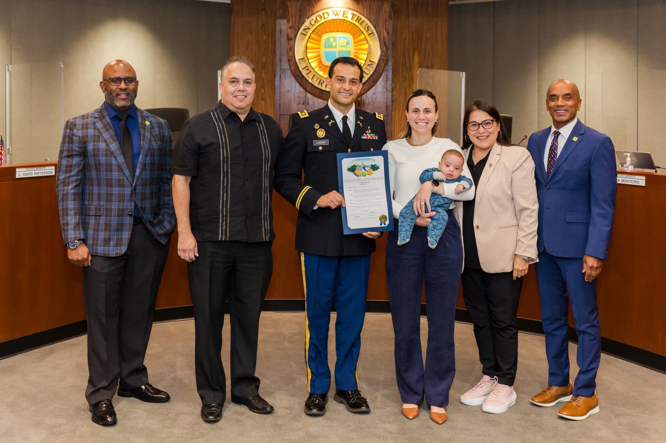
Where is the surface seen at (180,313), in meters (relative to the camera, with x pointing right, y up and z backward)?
(-1.28, -0.77, -4.81)

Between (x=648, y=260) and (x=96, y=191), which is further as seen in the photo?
(x=648, y=260)

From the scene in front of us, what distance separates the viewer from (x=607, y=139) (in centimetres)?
298

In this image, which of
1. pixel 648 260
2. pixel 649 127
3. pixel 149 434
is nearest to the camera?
pixel 149 434

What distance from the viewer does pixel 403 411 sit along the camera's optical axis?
3014 mm

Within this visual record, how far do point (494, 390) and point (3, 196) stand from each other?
11.0 ft

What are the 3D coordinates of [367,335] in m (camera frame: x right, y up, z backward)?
(0.27, -0.88, -4.42)

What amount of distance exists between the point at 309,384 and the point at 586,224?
168cm

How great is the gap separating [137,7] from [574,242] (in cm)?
683

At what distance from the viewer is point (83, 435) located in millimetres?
2762

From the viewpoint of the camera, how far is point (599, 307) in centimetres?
416

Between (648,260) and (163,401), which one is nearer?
(163,401)

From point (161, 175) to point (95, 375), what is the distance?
111 centimetres

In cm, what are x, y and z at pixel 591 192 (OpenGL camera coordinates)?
(135, 15, -299)

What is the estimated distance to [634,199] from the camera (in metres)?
3.89

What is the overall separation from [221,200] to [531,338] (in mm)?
2808

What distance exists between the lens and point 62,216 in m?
2.88

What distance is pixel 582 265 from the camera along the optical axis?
3021 millimetres

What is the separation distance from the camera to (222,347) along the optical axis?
3975 mm

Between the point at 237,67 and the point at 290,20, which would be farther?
the point at 290,20

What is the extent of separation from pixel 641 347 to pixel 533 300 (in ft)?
2.90

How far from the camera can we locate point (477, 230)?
3.08 m

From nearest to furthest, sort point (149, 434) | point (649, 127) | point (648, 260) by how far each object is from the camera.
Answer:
point (149, 434)
point (648, 260)
point (649, 127)
